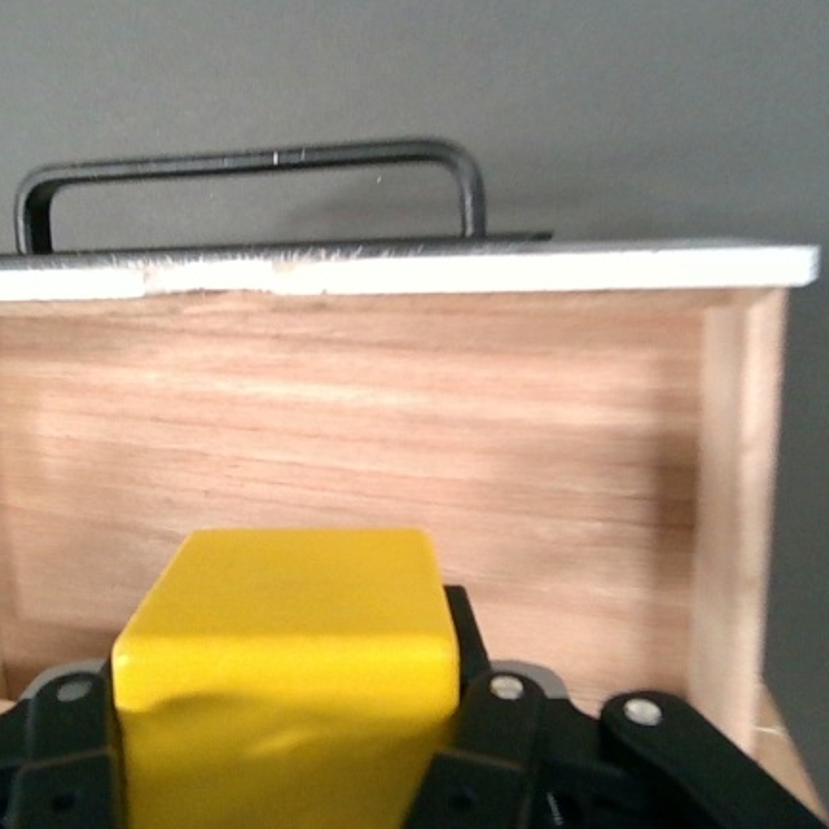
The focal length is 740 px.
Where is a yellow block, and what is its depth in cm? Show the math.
Location: (288, 661)
Edges: (113, 679), (456, 679)
Size in pixels = 456 - 113 = 343 px
Physical size ≈ 5.1 cm
Depth = focal length × physical size / size in pixels = 740 × 5.1 / 343 = 11.0 cm
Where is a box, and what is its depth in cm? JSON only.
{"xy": [560, 408], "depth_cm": 26.0}
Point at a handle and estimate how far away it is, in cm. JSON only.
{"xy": [33, 211], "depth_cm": 25.6}
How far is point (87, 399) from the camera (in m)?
0.300
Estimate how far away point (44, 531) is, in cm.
31.9
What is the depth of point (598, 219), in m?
0.357
